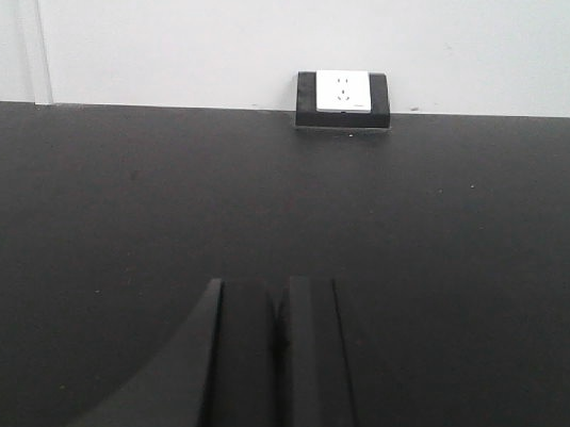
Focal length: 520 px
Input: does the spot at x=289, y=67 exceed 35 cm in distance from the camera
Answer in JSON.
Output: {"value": true}
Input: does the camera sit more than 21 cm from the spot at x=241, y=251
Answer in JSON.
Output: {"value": true}
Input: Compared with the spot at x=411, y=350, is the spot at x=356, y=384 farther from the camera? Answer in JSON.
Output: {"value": false}
